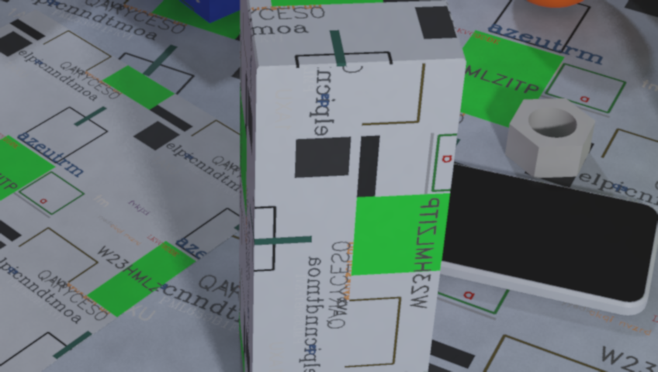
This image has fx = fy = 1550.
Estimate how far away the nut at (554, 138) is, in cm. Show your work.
Real span ≈ 4.2 cm
Edges: (508, 131), (590, 145)
Apparent span = √((590 − 508)² + (145 − 131)²) = 83 px
Distance = focal length × real span / apparent span = 1550 × 4.2 / 83 = 78.4 cm
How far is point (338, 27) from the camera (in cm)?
53.3
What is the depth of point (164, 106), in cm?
81.2
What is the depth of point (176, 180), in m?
0.77
